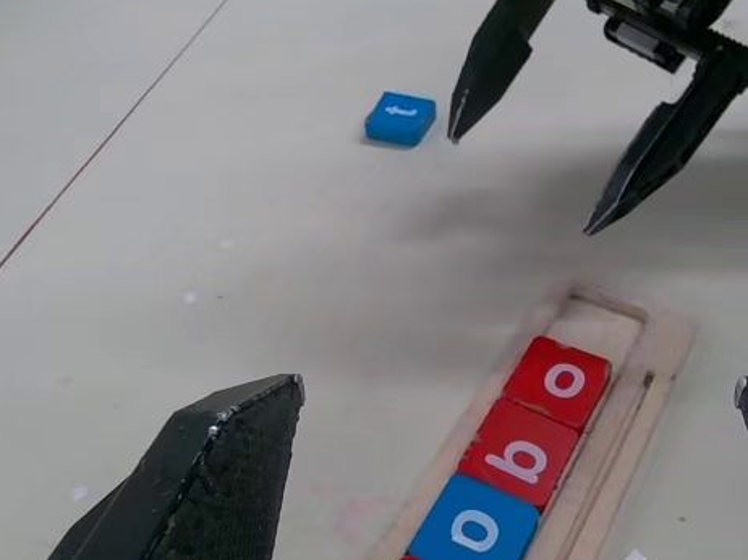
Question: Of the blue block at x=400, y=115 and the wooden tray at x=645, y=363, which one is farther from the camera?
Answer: It's the blue block.

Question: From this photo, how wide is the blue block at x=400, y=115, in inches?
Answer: It measures about 1.2 in.

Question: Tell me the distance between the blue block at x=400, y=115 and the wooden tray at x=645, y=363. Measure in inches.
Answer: I'd say 7.1 in.

